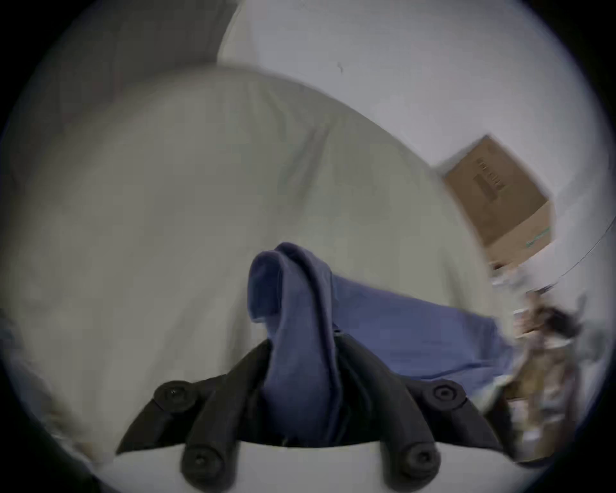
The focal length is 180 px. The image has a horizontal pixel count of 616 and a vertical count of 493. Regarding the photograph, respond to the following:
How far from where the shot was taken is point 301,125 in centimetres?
36.8

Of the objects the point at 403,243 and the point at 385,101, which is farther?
the point at 385,101

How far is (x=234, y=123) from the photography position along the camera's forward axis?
27.6cm

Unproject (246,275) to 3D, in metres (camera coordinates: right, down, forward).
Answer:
(-0.056, 0.026, 0.159)

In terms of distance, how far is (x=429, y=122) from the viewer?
2.338 ft

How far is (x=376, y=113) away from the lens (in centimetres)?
75.3

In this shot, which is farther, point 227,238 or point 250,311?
point 227,238

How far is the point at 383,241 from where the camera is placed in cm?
25.5

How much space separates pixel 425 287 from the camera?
240 mm

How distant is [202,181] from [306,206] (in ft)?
0.445

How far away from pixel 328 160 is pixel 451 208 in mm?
548

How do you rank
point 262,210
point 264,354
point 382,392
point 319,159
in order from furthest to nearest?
point 319,159
point 262,210
point 264,354
point 382,392

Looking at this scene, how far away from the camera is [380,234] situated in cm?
26.0

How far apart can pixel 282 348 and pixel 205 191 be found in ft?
0.616

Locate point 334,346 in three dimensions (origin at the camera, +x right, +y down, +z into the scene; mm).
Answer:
(12, 47, 77)

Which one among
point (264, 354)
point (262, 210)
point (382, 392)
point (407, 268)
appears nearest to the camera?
point (382, 392)

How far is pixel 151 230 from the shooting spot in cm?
13.9

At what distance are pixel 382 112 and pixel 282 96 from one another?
1.939 ft

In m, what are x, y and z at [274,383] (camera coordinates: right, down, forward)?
(-0.014, 0.058, 0.063)

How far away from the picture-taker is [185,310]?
0.124 meters

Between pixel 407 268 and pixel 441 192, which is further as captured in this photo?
pixel 441 192

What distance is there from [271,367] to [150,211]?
0.195 metres

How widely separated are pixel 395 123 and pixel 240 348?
1134 millimetres
